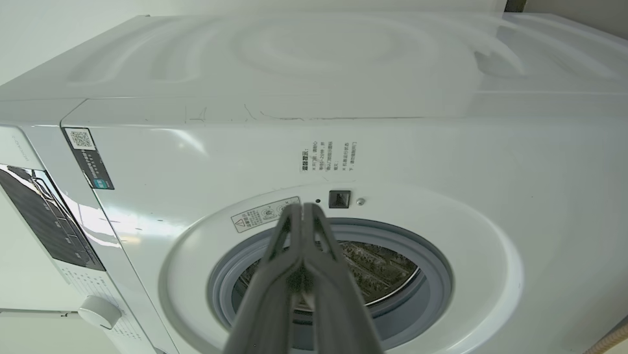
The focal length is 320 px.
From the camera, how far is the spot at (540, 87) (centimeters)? 32.9
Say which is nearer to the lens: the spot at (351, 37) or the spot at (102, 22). spot at (351, 37)
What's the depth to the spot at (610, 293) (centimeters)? 42.8
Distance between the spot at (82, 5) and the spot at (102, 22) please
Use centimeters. 5.2
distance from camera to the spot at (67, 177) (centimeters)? 29.0
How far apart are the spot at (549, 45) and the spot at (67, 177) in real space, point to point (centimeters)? 64.1
